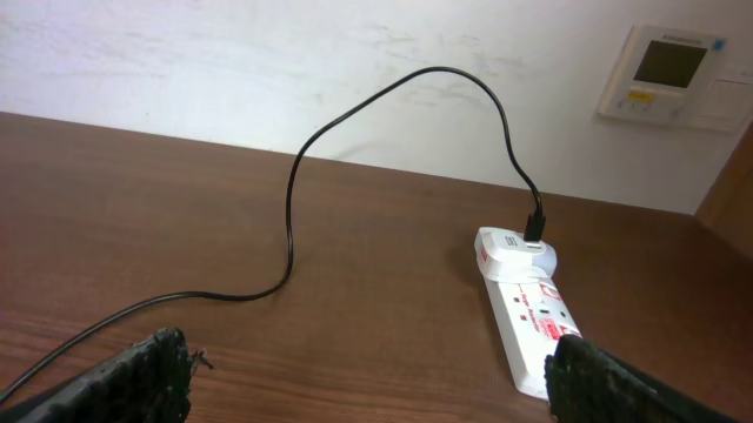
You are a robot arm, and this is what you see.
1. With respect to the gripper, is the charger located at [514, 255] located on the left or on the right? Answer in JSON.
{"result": "right"}
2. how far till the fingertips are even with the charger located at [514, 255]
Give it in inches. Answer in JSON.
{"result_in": 9.3}
